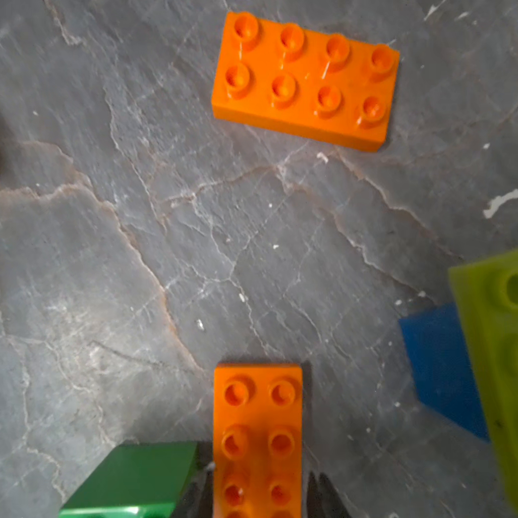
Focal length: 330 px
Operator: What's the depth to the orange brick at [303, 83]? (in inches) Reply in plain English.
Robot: Roughly 5 inches.
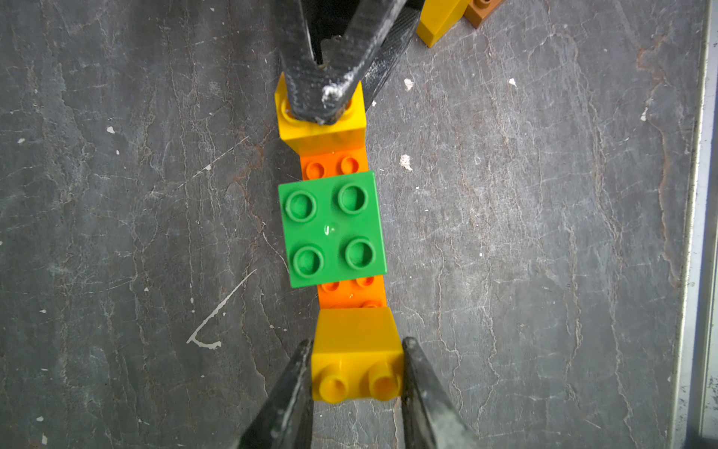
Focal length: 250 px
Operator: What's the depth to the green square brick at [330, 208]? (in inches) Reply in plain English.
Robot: Roughly 4 inches.
